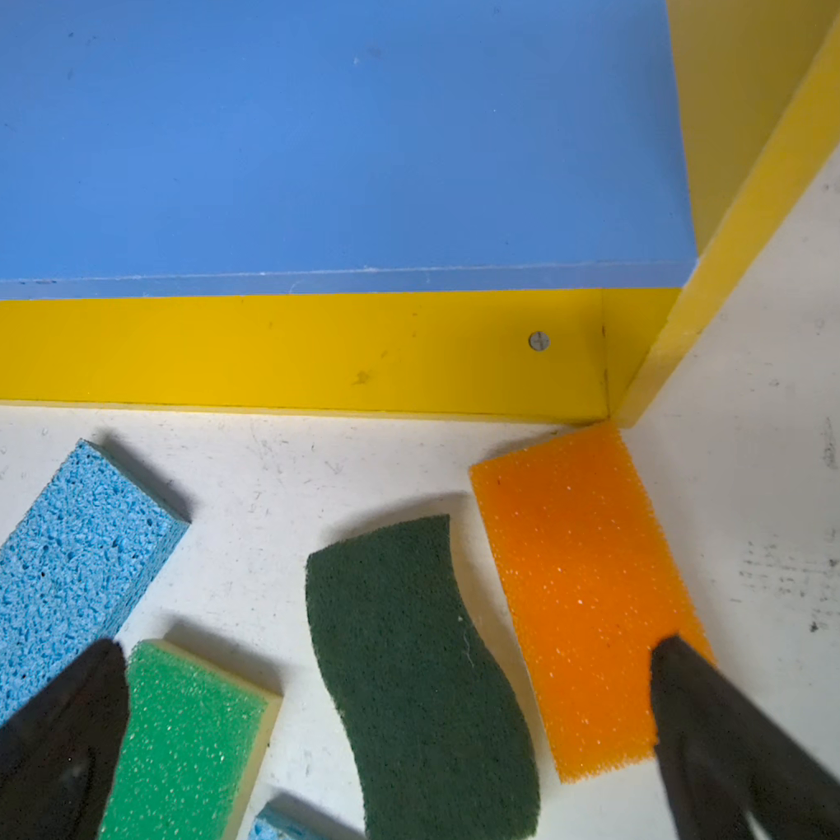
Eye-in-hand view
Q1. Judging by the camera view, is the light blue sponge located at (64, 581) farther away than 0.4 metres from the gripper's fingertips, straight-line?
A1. no

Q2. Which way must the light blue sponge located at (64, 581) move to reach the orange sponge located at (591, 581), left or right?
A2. right

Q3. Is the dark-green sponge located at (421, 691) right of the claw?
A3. yes

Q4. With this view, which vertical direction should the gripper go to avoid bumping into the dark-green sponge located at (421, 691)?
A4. up

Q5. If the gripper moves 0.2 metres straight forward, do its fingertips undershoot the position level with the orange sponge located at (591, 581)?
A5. no

